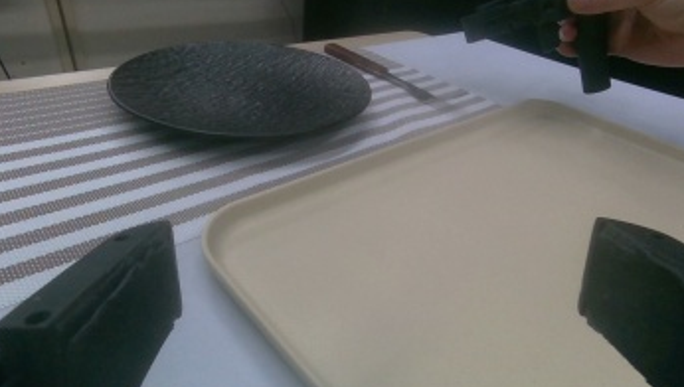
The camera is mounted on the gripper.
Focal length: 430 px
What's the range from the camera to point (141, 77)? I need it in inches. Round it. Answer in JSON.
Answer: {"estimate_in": 14}
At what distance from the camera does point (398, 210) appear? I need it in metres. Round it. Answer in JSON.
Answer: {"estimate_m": 0.26}
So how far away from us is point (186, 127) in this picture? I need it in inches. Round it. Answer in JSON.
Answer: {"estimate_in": 11}
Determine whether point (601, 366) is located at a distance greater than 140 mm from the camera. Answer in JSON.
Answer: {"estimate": true}
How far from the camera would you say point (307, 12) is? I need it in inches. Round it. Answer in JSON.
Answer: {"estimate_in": 69}
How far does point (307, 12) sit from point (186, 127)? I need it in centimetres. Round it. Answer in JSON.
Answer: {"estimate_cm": 161}
